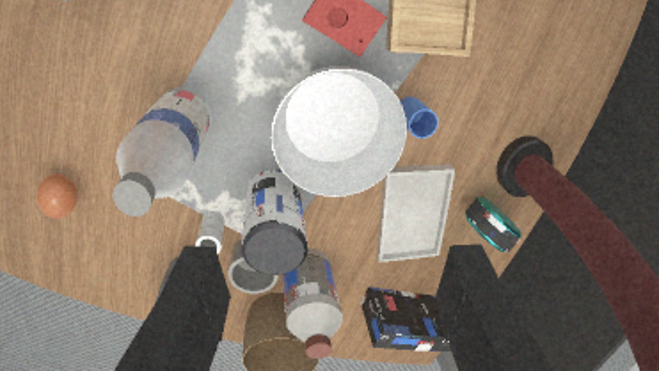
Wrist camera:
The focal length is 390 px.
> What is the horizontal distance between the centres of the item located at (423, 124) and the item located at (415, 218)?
148 mm
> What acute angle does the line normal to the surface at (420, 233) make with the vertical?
0°
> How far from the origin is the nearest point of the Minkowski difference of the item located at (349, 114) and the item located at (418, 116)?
7 mm
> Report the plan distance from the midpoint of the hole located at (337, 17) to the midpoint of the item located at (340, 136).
116 mm
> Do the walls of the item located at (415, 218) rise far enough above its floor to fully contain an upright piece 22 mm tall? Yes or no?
No
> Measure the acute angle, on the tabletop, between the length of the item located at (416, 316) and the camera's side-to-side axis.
20°
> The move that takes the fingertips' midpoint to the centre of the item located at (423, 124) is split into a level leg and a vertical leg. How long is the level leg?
155 mm
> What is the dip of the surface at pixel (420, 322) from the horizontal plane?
90°
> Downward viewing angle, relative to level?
60°
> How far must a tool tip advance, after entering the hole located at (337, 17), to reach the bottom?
8 mm
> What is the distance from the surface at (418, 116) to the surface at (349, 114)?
85 mm
